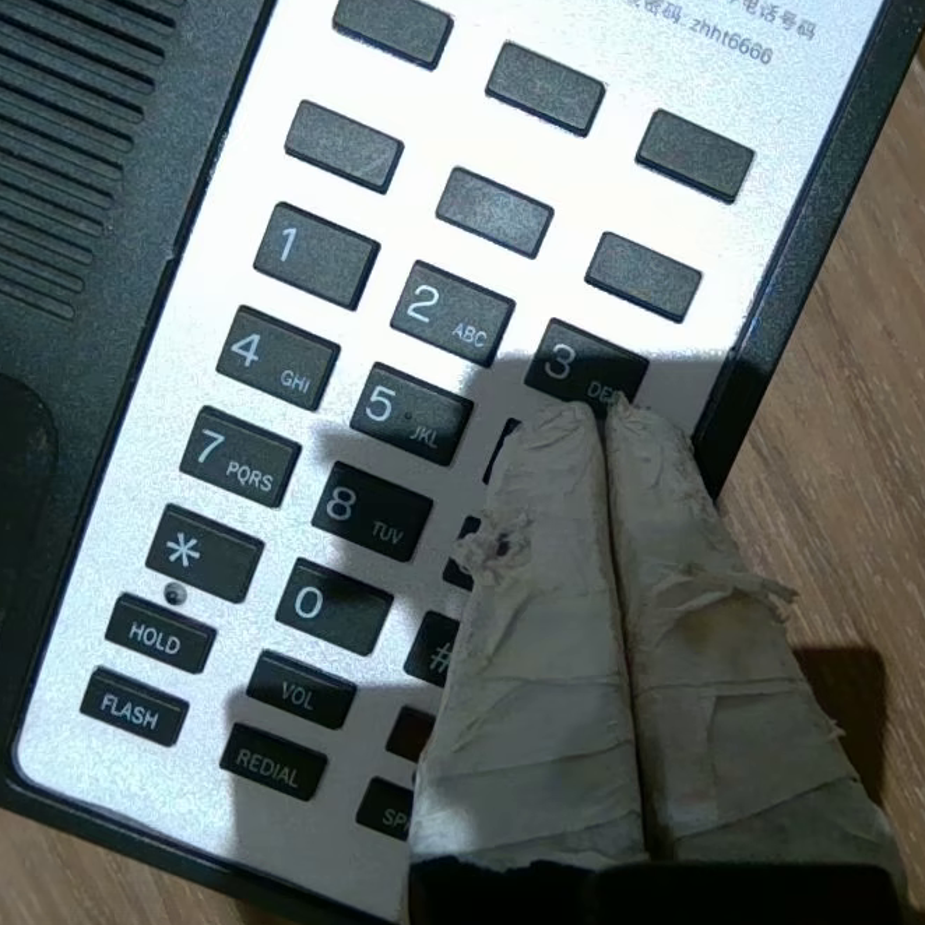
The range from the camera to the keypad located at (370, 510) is 12.9 cm.
